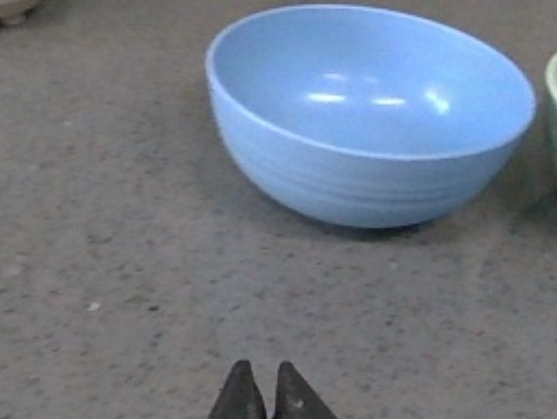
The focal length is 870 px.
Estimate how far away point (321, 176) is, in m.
0.314
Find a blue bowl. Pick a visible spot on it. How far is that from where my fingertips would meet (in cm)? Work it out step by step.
Where the fingertips would meet: pixel (246, 395), depth ≈ 10.2 cm
Blue bowl: pixel (371, 118), depth ≈ 40.4 cm
Forward = object depth - fingertip depth = 40.4 - 10.2 = 30.2 cm
Right of the fingertips ≈ 8.5 cm
Down from the fingertips ≈ -6.5 cm
Straight-line distance = √(forward² + right² + down²) = √(30.2² + 8.5² + (-6.5)²) = 32.0 cm
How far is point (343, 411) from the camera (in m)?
0.278
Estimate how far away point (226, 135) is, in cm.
34.4
